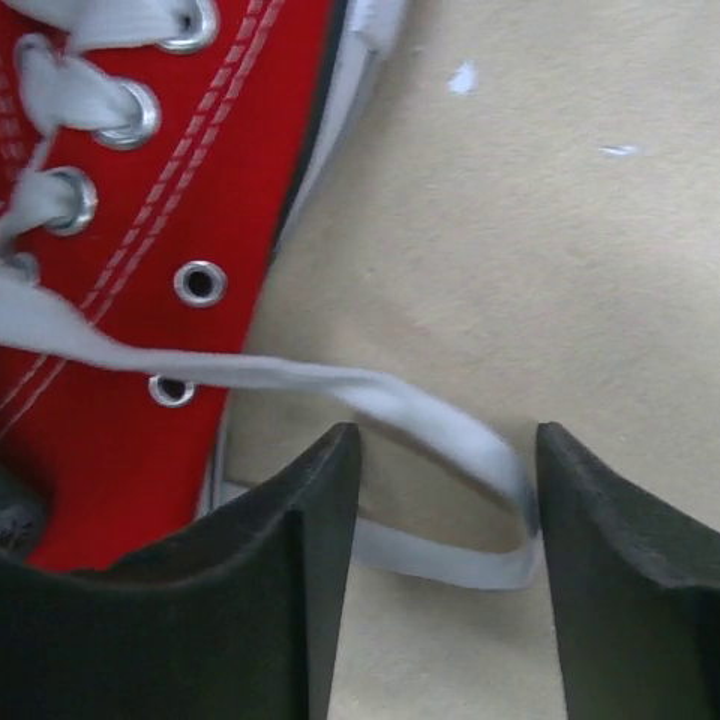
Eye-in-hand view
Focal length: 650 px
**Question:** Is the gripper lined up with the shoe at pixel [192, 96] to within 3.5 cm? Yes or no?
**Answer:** No

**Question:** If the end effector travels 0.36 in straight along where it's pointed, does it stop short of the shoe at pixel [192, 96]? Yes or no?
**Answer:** Yes

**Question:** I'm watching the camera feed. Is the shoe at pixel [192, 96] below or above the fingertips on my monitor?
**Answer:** Above

